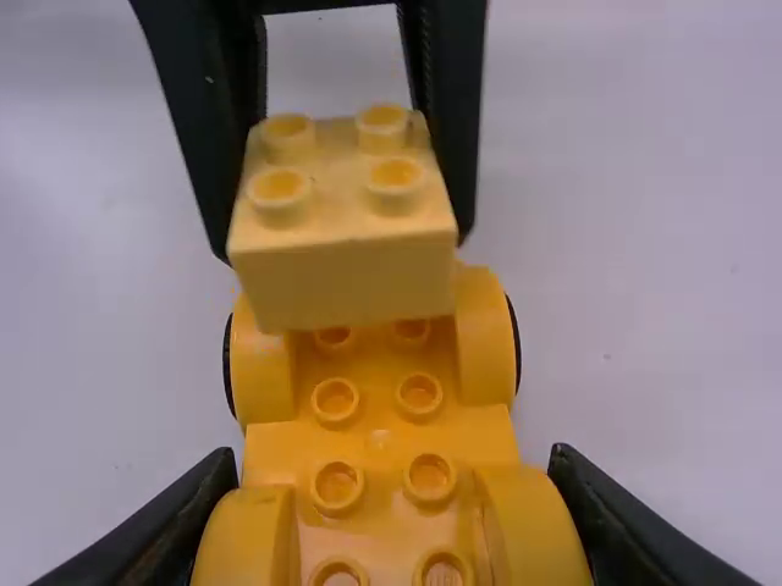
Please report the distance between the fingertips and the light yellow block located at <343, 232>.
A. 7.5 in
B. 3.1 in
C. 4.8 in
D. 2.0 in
D
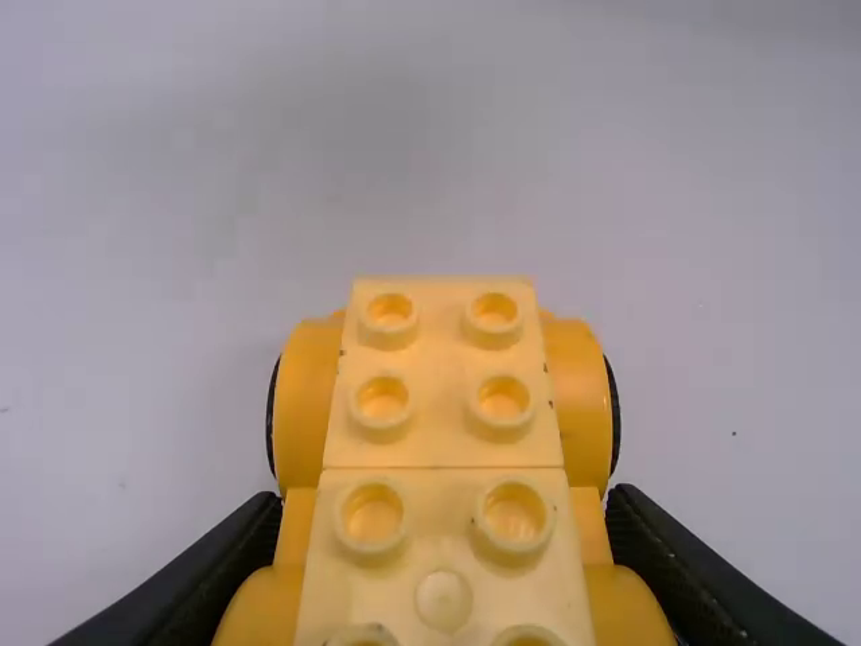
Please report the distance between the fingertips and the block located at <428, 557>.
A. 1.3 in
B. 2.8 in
A
